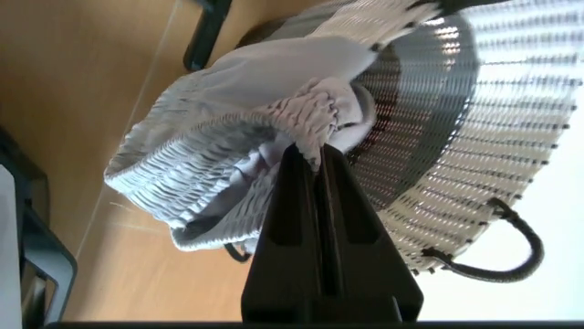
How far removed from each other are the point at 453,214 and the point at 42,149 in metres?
0.65

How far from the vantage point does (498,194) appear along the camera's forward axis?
42.6 centimetres

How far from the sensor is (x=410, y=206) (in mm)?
485

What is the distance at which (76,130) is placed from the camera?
495 mm

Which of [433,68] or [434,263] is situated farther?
[433,68]

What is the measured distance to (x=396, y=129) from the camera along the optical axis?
0.65 m

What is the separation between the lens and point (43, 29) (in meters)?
0.43

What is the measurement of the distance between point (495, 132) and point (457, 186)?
13.5 centimetres

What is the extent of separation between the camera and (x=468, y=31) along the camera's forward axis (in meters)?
0.50

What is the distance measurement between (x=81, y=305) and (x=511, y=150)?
847 millimetres

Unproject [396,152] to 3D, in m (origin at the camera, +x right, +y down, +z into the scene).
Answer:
(0.219, -0.029, 0.613)

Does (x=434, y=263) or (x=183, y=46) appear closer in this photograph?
(x=434, y=263)

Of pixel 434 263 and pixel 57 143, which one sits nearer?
pixel 434 263

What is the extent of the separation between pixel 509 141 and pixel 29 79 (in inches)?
30.07

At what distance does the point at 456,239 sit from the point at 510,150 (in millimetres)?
209

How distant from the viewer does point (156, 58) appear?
1.679 ft

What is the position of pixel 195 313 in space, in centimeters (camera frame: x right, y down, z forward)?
(-24.0, 37.1, 74.5)

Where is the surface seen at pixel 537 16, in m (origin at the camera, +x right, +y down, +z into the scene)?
(0.372, -0.225, 0.441)

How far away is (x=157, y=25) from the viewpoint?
0.49 m

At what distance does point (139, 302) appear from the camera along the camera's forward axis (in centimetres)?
65.4

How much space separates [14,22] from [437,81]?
70.7 centimetres
